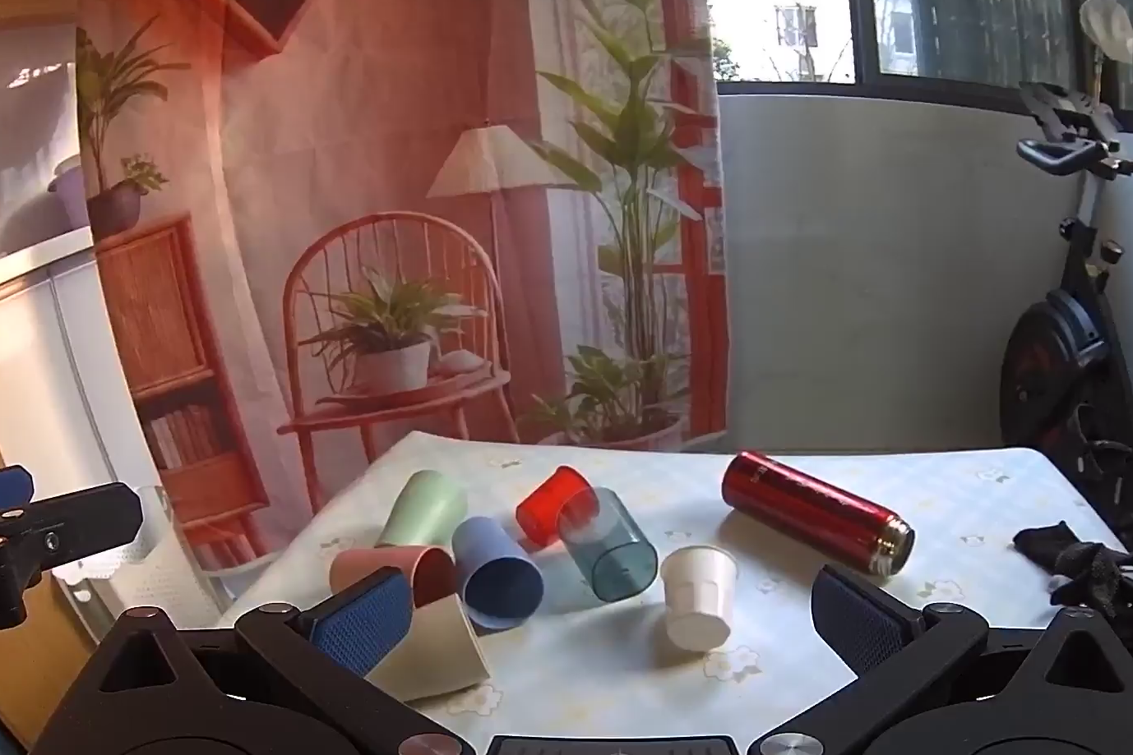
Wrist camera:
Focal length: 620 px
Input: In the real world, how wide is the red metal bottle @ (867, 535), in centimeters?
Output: 5.9 cm
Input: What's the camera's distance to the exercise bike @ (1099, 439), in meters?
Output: 0.788 m
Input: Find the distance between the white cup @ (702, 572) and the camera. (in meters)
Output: 0.468 m
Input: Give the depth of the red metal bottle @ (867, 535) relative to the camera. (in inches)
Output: 19.5 in
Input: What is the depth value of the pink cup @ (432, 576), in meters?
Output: 0.502 m
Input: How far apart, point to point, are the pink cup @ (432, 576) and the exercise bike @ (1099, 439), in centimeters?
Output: 100.9 cm
